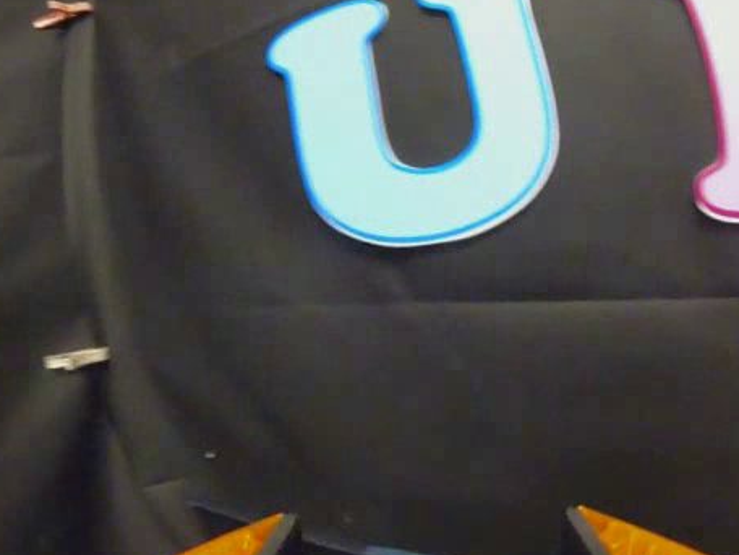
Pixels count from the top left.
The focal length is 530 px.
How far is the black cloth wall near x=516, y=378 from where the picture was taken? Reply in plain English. Maybe 496 millimetres.
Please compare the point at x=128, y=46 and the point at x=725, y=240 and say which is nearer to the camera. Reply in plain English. The point at x=725, y=240, by the look of it.
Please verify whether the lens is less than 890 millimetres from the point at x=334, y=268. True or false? true
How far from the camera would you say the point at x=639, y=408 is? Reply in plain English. Roughly 430 millimetres from the viewpoint.
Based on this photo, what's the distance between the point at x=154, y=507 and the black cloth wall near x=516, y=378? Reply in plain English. Approximately 752 millimetres.
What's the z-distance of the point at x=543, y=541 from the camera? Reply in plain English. The point at x=543, y=541 sits about 490 millimetres away.
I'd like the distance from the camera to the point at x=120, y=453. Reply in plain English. Roughly 861 millimetres from the viewpoint.
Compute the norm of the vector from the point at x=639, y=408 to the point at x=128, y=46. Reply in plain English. It's about 962 millimetres.
